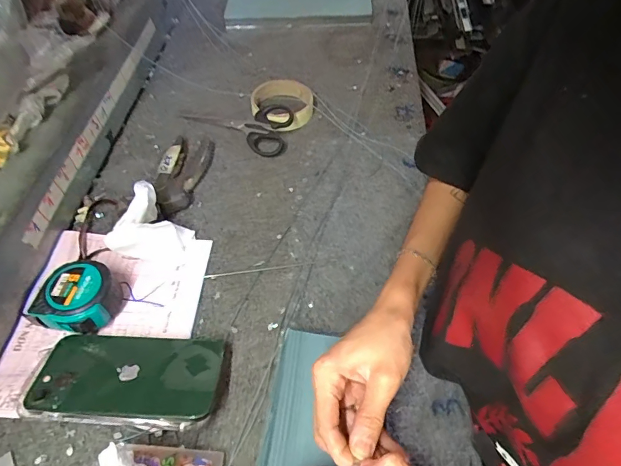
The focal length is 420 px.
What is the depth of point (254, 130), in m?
0.554
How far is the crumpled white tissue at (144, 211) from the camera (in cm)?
42.6
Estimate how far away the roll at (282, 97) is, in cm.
59.2
